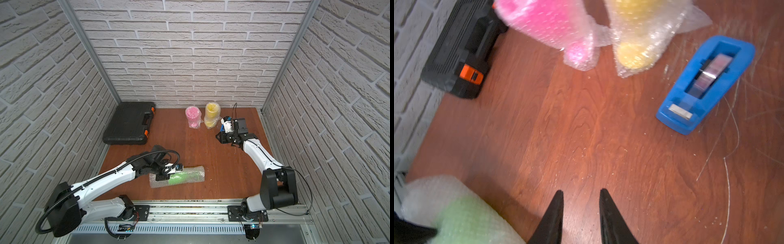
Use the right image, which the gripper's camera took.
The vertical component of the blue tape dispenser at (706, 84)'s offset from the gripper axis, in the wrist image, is 49 mm up.
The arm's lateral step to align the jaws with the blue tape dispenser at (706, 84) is 148 mm to the right.
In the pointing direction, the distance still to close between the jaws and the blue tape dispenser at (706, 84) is 111 mm.
